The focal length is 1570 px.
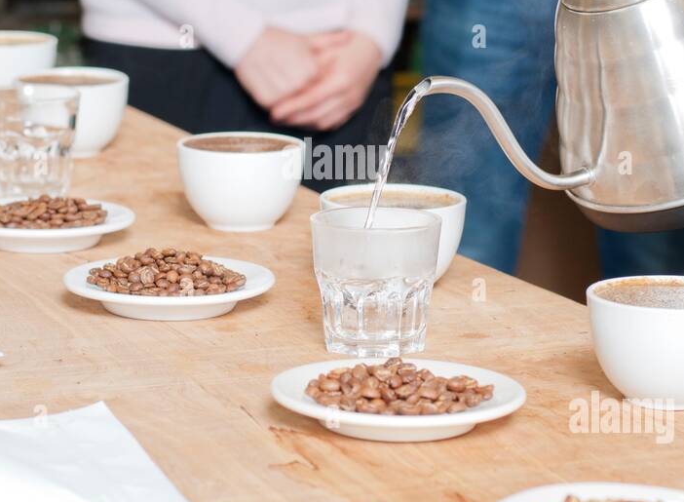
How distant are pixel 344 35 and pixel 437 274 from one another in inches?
39.2

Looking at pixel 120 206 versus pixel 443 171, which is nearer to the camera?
pixel 120 206

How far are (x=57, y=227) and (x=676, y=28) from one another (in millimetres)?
594

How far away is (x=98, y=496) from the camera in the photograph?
0.87m

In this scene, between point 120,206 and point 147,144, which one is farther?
point 147,144

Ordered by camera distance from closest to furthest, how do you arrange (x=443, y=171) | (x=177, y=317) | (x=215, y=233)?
(x=177, y=317) < (x=215, y=233) < (x=443, y=171)

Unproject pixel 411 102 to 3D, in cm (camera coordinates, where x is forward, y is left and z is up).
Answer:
(115, -5, 11)

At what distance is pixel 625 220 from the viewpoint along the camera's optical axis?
1148 mm

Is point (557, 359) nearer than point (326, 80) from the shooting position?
Yes

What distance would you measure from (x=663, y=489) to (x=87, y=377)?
1.40 feet

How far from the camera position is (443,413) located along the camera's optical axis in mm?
975

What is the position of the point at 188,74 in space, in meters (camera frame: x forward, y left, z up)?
(2.22, 0.22, 0.25)

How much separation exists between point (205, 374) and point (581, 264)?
6.65 feet

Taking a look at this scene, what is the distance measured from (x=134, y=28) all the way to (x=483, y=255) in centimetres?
77

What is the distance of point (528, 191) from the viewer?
110 inches

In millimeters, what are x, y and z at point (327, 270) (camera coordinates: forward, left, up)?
(1139, 10, -14)

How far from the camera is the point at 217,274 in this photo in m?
1.24

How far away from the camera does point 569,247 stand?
3.05m

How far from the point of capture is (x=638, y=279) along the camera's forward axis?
1.15 metres

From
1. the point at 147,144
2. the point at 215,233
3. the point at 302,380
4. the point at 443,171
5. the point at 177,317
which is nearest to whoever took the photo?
the point at 302,380

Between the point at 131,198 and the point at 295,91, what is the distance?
570mm

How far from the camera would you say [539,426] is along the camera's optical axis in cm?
102

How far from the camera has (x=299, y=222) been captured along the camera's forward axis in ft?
5.15
